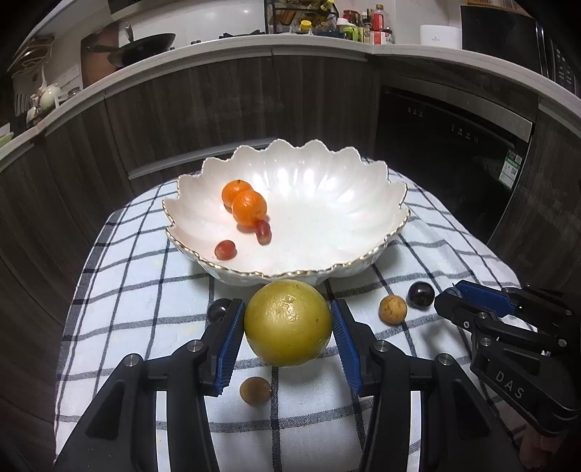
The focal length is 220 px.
[INFO] front-most of point 137,315, point 263,365: point 263,365
[INFO] depth order point 177,298 vs point 429,183 - farther: point 429,183
[INFO] lens-to-point 193,254 distance (mm): 174
[INFO] proximity winner point 275,377 vs point 263,97: point 275,377
[INFO] point 275,377 to point 263,365 dist (mm): 14
[INFO] range point 263,97 to point 177,298 (mm): 692
[INFO] line length point 429,183 to point 193,254 (mm): 697
